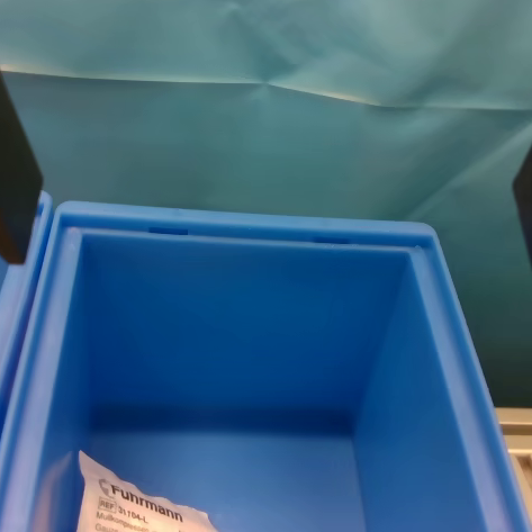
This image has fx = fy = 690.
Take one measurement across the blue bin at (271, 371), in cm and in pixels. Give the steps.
Real size ≈ 15.2 cm
Edges: (19, 367), (478, 367)
Size in pixels = 478 − 19 = 459 px
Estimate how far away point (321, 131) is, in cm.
42.0
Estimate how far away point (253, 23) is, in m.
0.37
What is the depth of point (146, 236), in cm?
26.0
